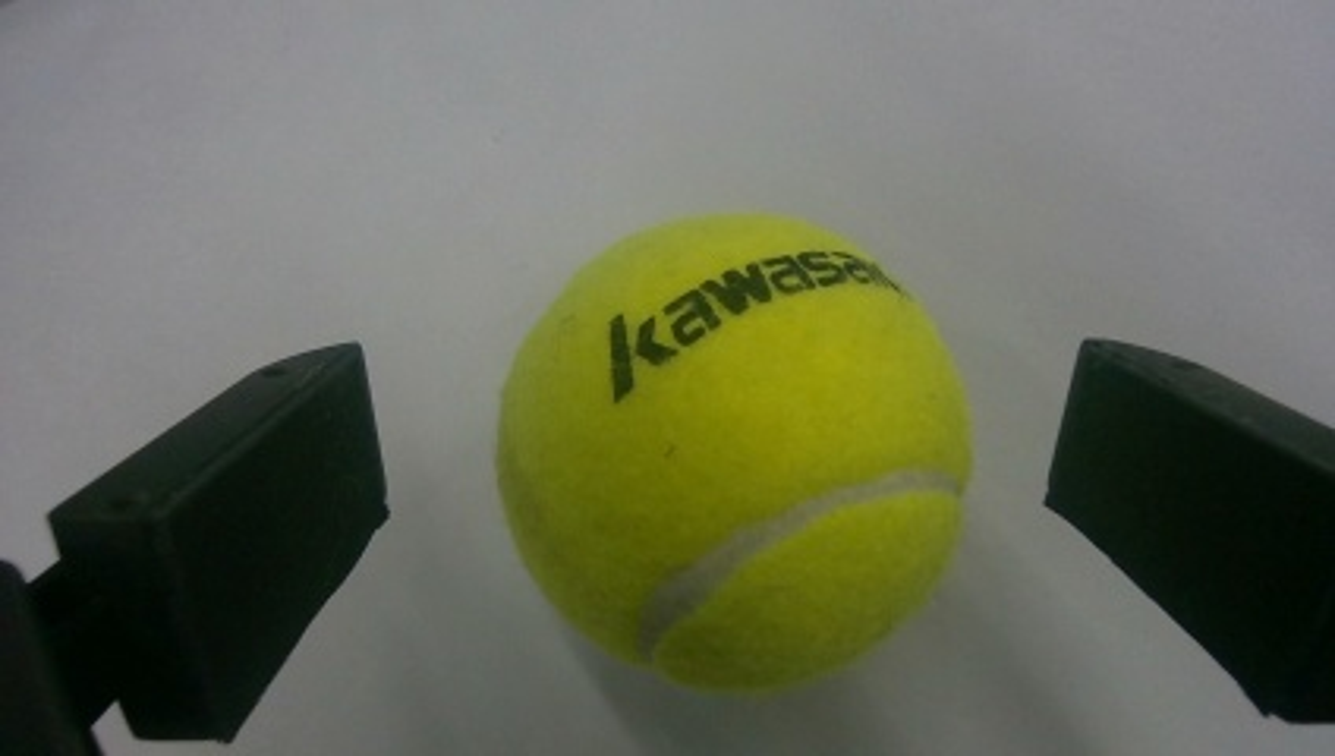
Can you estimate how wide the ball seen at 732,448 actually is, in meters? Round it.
Around 0.06 meters, I'd say.
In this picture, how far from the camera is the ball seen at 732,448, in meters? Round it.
0.07 meters, roughly.
